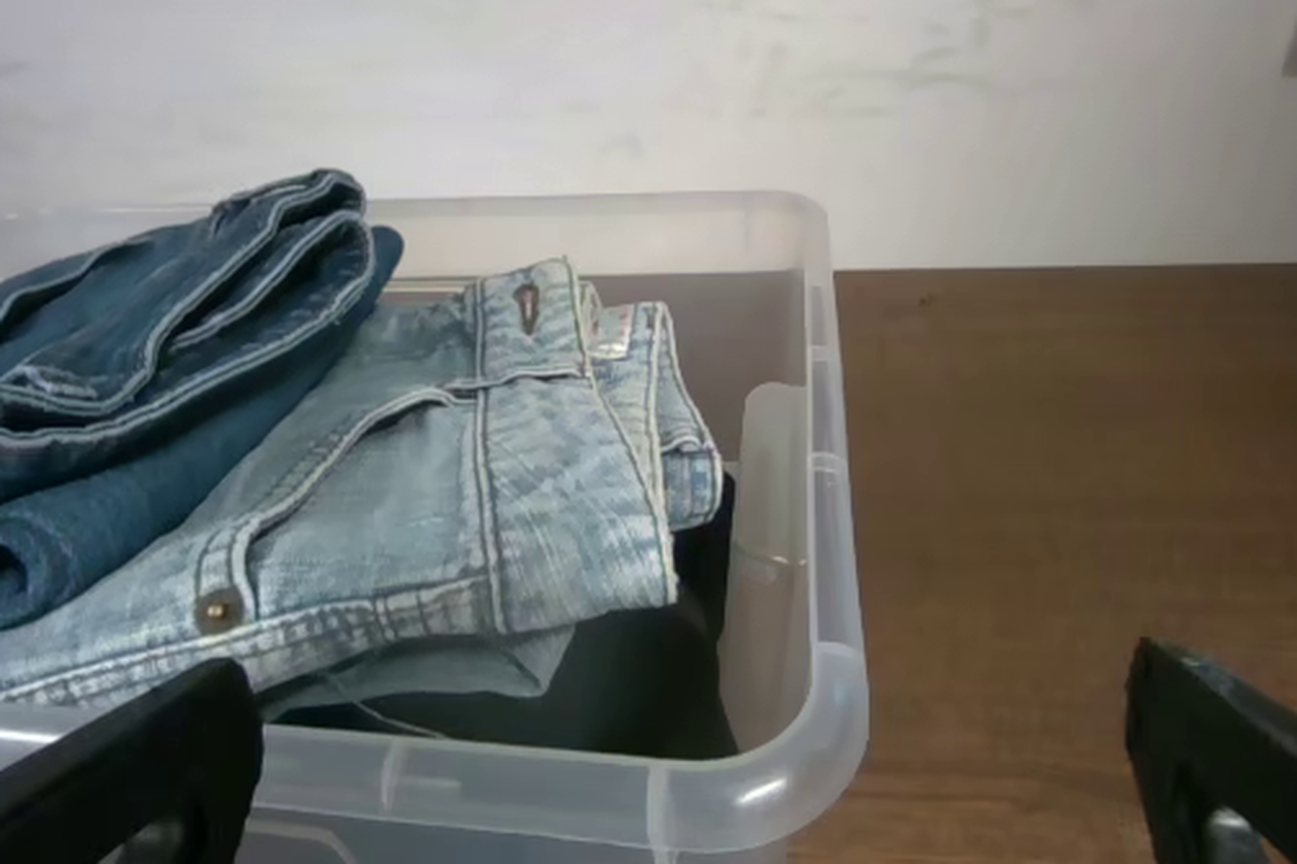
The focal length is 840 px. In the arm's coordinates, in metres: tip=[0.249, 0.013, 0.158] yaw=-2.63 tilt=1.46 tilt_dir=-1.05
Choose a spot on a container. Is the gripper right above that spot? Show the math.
Container: at (367, 798)
Going straight down, the gripper lands: below the picture
Gap right in the picture ≈ -0.047 m
Gap up in the picture ≈ 0.015 m
Picture right, in the arm's axes = (cos(yaw), sin(yaw)) = (cos(-2.63), sin(-2.63)) = (-0.872, -0.490)
Picture up, in the arm's axes = (-sin(yaw), cos(yaw)) = (0.490, -0.872)
Move = gap right × picture right + gap up × picture up = -0.047 × (-0.872, -0.490) + 0.015 × (0.490, -0.872) = (0.048, 0.010) m
New position = tip + move = (0.249, 0.013) + (0.048, 0.010) = (0.297, 0.023) m
Length of the move = √(0.048² + 0.010²) = 0.049 m
Lined up (within 0.02 m)? 0.049 ≥ 0.02, so no
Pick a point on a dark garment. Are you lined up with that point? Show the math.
Dark garment: at (630, 700)
Going straight down, the gripper lands: below the picture
Gap right in the picture ≈ -0.014 m
Gap up in the picture ≈ 0.094 m
Picture right, in the arm's axes = (cos(yaw), sin(yaw)) = (cos(-2.63), sin(-2.63)) = (-0.872, -0.490)
Picture up, in the arm's axes = (-sin(yaw), cos(yaw)) = (0.490, -0.872)
Move = gap right × picture right + gap up × picture up = -0.014 × (-0.872, -0.490) + 0.094 × (0.490, -0.872) = (0.058, -0.075) m
New position = tip + move = (0.249, 0.013) + (0.058, -0.075) = (0.307, -0.062) m
Length of the move = √(0.058² + (-0.075)²) = 0.095 m
Lined up (within 0.02 m)? 0.095 ≥ 0.02, so no
